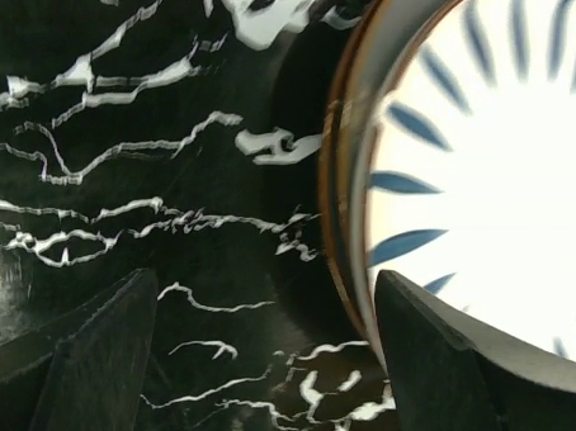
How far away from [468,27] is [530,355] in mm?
150

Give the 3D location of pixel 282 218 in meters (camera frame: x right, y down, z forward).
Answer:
(-0.003, 0.001, 0.205)

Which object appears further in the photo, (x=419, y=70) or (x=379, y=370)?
(x=379, y=370)

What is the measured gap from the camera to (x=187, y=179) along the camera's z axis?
7.31 inches

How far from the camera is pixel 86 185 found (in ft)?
0.559

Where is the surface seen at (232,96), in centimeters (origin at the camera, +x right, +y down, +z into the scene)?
(-2.1, -4.5, 18.9)

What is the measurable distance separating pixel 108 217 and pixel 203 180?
0.037 meters

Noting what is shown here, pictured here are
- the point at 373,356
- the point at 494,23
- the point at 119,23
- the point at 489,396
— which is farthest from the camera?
the point at 373,356

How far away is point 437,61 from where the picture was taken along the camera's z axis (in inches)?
7.51

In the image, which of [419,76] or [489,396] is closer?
[489,396]

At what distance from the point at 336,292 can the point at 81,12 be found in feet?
0.486

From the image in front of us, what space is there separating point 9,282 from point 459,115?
178 millimetres

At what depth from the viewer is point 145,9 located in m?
0.172

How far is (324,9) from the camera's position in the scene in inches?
7.93

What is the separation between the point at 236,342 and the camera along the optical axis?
0.664 feet

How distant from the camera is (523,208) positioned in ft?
0.726

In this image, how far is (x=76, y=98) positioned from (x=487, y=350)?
147mm

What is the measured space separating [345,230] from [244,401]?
3.42 inches

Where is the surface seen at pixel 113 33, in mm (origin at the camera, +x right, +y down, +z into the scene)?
(-60, -63, 168)

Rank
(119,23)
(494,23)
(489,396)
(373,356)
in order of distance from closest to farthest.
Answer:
(489,396) → (119,23) → (494,23) → (373,356)

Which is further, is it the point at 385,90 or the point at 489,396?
the point at 385,90

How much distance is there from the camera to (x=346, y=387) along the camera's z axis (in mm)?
229

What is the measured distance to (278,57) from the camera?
195 mm
